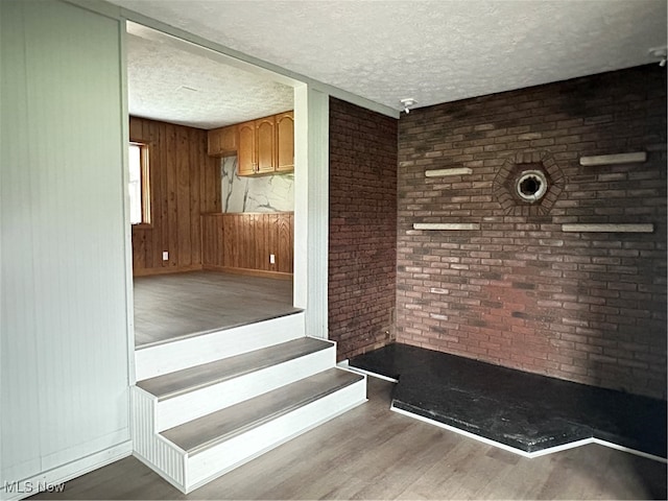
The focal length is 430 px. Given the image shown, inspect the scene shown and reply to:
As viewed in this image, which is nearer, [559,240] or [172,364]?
[172,364]

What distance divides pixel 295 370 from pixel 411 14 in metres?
2.56

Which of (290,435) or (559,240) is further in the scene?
(559,240)

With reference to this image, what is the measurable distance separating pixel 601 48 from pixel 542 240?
159 centimetres

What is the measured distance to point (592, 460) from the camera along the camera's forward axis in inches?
103

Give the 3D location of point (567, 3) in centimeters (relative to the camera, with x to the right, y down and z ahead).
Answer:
(131, -138, 240)

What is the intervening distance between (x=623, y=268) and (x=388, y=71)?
97.9 inches

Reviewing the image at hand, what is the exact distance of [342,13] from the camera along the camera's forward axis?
2.53 metres

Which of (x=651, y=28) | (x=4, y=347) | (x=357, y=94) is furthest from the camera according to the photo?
(x=357, y=94)

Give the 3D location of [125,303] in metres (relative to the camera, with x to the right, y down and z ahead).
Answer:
(-1.28, 0.32, 2.64)

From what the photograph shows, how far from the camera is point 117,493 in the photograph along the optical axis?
7.33ft

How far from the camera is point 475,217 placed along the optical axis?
4266mm

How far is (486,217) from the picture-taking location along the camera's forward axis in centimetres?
420

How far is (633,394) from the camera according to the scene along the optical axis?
3.44 metres

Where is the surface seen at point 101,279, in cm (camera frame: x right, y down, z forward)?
(-137, 17, 253)

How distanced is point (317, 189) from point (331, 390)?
173 centimetres

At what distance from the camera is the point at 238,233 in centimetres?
636

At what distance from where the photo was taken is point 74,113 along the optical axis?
2.39 metres

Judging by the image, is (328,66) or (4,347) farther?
(328,66)

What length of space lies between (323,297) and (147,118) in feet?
12.7

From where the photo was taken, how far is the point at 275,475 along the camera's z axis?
2426mm

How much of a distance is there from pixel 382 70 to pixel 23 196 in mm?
2639

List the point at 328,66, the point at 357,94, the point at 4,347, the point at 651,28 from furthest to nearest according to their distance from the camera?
the point at 357,94, the point at 328,66, the point at 651,28, the point at 4,347
